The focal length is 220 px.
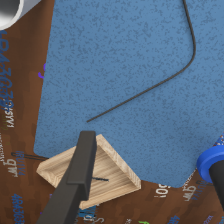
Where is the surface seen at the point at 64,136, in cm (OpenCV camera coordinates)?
(-8.7, 4.4, 40.7)

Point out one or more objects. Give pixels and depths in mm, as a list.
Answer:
- tray [100, 171]: 453 mm

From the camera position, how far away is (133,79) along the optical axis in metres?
0.331

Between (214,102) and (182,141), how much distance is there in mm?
95

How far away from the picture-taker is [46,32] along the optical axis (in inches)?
11.78

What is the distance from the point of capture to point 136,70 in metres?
0.322

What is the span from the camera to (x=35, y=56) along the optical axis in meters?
0.321

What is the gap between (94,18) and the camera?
284 mm

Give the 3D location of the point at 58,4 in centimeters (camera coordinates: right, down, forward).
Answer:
(-6.9, -14.0, 27.7)

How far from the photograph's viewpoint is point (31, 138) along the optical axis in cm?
41.6

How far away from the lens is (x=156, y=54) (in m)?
0.307

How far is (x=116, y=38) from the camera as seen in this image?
297 millimetres
